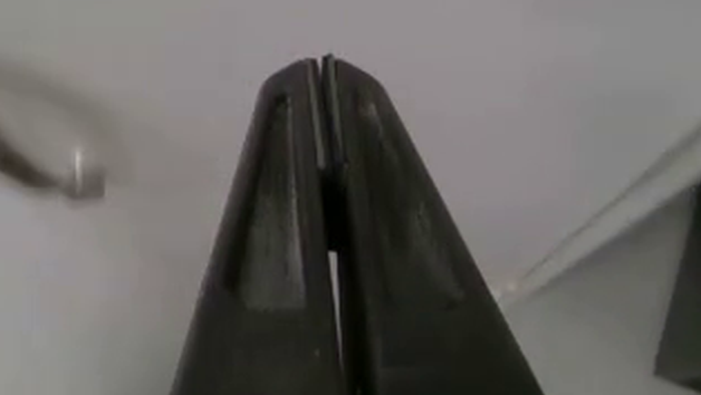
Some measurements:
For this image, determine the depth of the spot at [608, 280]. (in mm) 959 mm
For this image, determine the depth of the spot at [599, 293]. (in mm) 957 mm
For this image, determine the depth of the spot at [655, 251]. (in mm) 963 mm
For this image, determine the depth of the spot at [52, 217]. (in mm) 1013 mm
